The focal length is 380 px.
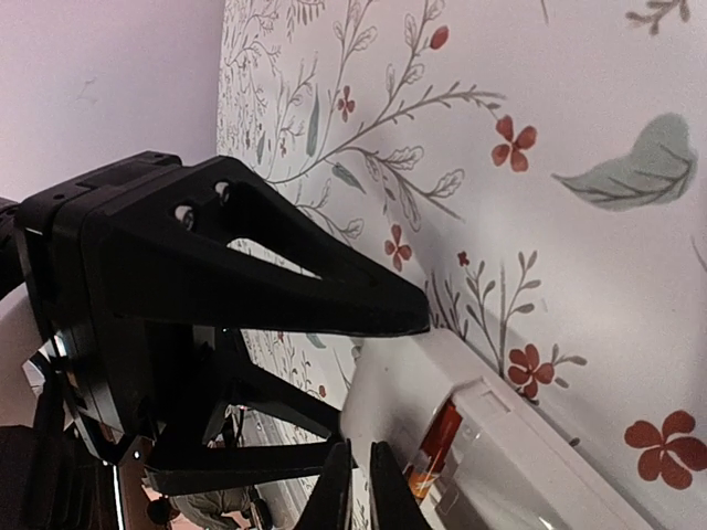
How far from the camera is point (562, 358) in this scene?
0.07 meters

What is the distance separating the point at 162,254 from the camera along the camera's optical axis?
67 mm

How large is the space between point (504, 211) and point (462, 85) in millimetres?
33

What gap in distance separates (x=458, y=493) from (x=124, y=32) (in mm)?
613

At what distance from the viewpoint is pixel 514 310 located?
79 millimetres

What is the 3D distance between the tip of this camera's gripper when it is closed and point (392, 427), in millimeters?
13

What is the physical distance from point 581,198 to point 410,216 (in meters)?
0.06

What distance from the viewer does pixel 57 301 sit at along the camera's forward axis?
71mm

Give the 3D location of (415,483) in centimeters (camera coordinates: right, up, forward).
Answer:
(1.5, -5.6, 8.4)

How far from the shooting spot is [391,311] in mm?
89

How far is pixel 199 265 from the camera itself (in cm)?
7.0

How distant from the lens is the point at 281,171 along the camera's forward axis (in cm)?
22.3

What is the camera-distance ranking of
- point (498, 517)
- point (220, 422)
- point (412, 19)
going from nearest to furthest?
point (498, 517) < point (412, 19) < point (220, 422)

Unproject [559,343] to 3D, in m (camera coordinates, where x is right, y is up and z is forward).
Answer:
(0.042, -0.016, 0.068)

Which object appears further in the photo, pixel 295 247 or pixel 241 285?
pixel 295 247

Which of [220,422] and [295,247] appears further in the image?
[220,422]

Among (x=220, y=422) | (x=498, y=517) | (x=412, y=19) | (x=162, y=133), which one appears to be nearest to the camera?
(x=498, y=517)

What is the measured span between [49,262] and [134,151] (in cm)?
53.2

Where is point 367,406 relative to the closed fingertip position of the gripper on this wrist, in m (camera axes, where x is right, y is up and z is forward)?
(0.002, 0.010, 0.014)

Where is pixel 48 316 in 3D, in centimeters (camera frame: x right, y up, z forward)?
(-7.9, -1.4, 7.4)

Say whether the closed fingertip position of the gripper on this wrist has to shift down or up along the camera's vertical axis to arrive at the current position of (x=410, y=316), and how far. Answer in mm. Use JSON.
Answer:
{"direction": "up", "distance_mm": 40}

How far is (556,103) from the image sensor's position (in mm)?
61

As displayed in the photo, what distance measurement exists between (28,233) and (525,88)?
11.4cm

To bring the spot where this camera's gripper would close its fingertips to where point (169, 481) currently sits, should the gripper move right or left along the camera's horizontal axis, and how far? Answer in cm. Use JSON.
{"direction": "left", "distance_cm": 6.3}

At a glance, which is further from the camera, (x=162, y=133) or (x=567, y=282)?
(x=162, y=133)

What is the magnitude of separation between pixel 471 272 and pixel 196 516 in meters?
2.87

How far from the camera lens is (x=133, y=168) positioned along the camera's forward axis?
0.09 m
